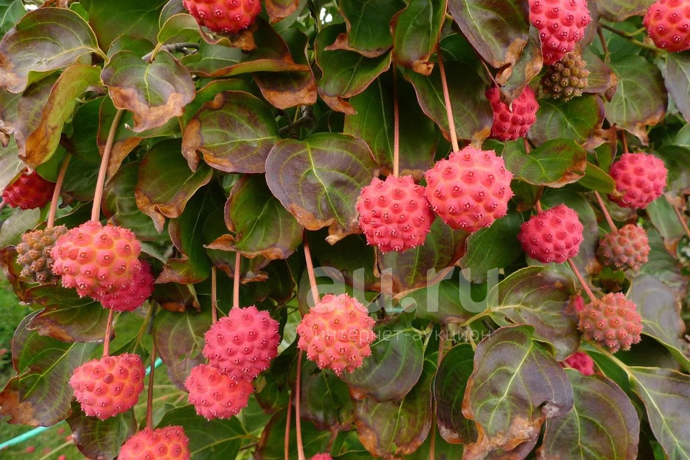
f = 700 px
[request] What depth does the camera see the green leaf at (321, 179) at?
[reply] 21.3 cm
[request] What depth does the camera see the fruit stem at (105, 167) at?
[reply] 21.1 cm
[request] What depth does the camera see the round bumpy fruit at (469, 189) at?
[reply] 18.5 cm
[request] What depth does the camera see point (577, 164) at?
[reply] 22.7 cm
[request] What depth does the camera see point (607, 86) at?
[reply] 25.7 cm
